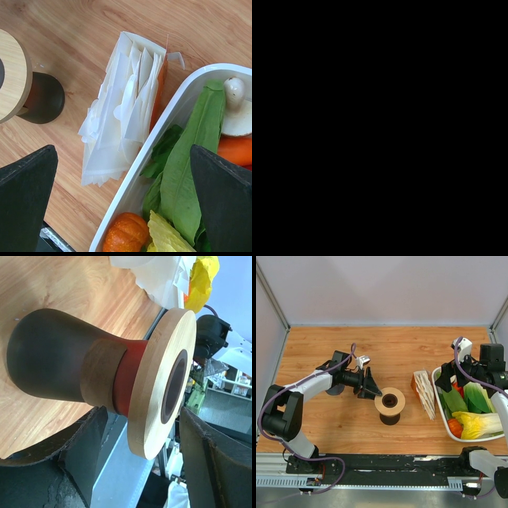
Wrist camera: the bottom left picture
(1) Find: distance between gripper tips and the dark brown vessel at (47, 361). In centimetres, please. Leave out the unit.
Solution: 9.5
